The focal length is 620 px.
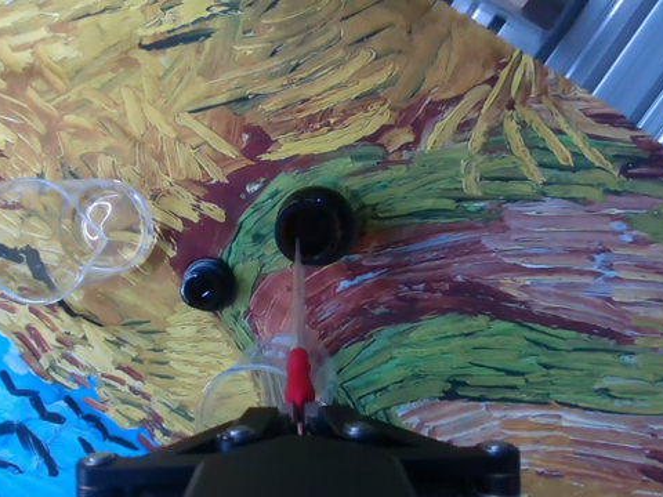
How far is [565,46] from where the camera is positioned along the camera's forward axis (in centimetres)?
45.3

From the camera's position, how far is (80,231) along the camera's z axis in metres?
0.52

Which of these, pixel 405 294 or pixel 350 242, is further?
pixel 405 294

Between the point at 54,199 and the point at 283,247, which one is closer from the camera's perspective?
the point at 283,247

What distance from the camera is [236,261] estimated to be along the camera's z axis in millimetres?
504

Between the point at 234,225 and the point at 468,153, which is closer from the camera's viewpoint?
the point at 468,153

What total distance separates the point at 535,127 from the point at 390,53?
120 mm

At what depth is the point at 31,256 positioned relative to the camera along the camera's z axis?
52.6 centimetres

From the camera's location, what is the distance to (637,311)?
18.47 inches

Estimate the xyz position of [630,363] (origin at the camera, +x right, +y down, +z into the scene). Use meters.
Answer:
(0.222, 0.086, 0.475)

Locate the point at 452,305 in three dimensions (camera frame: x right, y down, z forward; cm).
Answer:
(9.3, 4.4, 48.6)

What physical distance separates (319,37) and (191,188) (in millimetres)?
155

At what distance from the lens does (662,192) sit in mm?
456

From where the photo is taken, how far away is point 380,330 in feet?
1.63

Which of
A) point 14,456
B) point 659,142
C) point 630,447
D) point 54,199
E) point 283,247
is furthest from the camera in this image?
point 14,456

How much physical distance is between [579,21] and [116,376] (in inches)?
18.02

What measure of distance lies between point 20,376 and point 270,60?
34.9cm

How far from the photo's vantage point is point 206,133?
0.49 metres

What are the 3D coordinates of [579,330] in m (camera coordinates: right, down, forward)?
(0.185, 0.061, 0.477)

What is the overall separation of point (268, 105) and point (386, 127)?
93 millimetres

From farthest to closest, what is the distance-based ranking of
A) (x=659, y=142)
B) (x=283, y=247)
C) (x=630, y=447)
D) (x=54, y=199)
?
(x=54, y=199) → (x=630, y=447) → (x=659, y=142) → (x=283, y=247)

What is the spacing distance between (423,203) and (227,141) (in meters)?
0.16

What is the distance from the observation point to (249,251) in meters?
0.50
